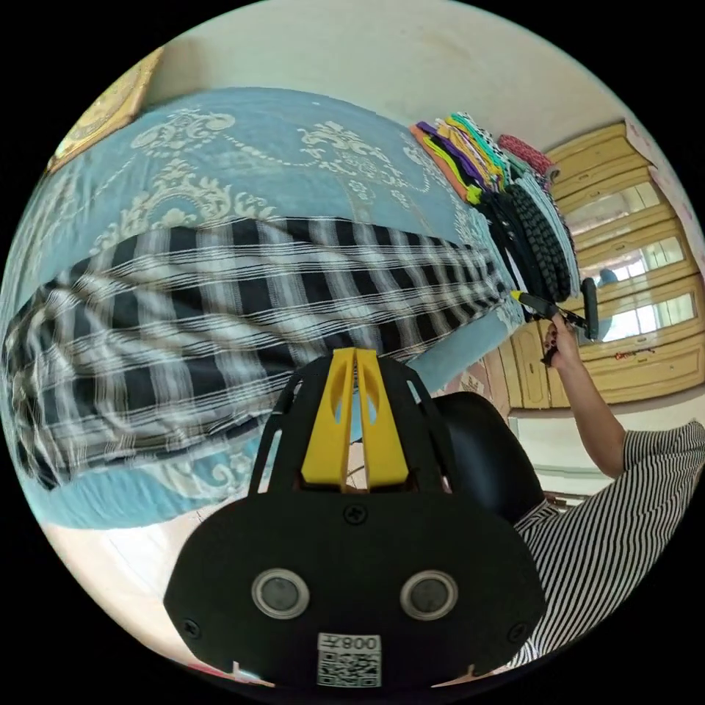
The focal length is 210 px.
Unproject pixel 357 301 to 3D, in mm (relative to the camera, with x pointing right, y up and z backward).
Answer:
(2, 76, -267)

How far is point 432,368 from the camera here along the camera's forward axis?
0.323m

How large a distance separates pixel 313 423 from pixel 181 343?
0.604ft

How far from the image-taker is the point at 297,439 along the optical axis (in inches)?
2.86

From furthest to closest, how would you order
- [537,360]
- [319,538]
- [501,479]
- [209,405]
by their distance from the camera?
[537,360] > [501,479] > [209,405] > [319,538]

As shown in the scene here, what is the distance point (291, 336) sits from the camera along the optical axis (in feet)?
0.717

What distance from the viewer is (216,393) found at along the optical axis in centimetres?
17.5

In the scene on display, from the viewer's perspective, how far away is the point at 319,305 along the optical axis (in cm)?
24.3

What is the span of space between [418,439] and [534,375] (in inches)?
76.99

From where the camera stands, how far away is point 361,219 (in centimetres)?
31.7

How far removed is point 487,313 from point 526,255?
11.05 inches

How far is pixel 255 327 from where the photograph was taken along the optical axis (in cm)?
20.3

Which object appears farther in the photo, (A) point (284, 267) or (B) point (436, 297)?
(B) point (436, 297)

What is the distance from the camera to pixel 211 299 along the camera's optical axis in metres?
0.185

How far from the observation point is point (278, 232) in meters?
0.227

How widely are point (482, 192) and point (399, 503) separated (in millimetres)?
917

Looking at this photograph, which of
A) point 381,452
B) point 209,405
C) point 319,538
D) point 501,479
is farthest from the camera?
point 501,479

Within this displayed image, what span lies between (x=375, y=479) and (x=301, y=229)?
0.295 meters

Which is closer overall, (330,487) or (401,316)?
(330,487)

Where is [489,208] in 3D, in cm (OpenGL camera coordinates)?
(45.1, 50.8, -49.8)

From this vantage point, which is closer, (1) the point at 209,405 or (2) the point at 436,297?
(1) the point at 209,405

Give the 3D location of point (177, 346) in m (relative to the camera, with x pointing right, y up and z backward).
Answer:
(-0.178, 0.012, -0.161)

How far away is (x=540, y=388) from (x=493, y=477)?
1658 millimetres
